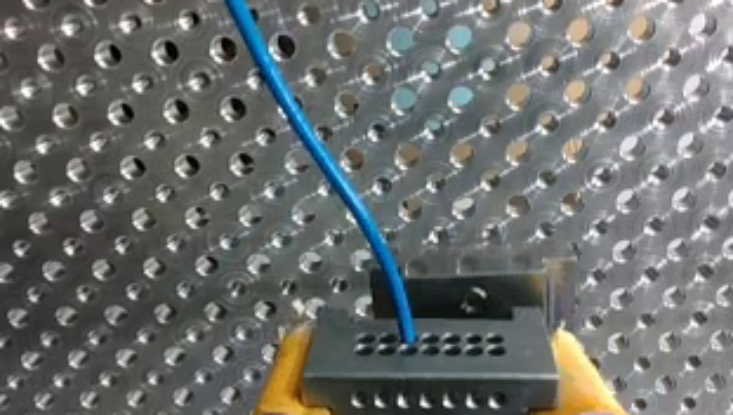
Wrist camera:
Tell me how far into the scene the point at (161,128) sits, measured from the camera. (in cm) The camera is 26.4 cm from the point at (161,128).
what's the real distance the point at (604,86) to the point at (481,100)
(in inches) Close to 1.7 in.
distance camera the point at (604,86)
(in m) About 0.243 m.
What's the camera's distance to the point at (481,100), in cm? Roughly 24.9 cm.
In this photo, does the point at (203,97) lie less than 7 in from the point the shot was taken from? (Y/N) N
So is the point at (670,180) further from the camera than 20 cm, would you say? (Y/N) Y
